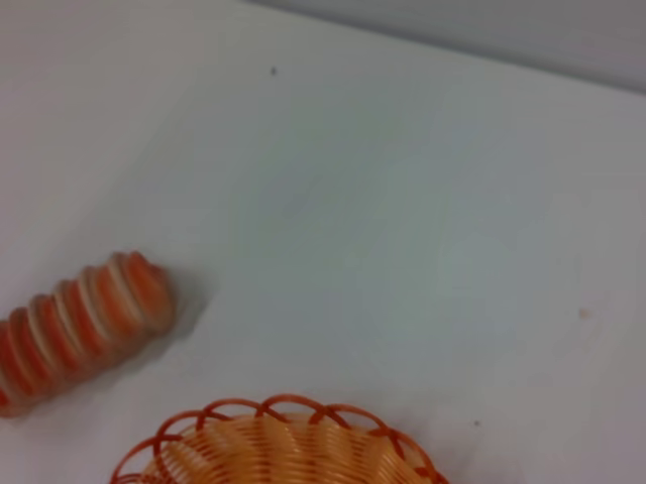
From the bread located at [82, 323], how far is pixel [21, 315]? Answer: ~0.05 meters.
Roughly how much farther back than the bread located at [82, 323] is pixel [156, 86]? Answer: ~0.13 meters.
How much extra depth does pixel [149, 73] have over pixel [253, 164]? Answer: ~0.08 meters.
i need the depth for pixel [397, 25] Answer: ~0.44 meters.
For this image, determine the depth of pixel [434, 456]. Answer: ~0.30 meters.
